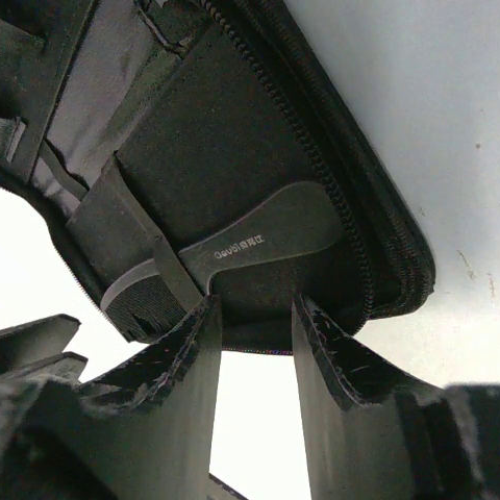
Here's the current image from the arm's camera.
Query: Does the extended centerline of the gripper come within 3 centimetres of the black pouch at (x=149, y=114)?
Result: No.
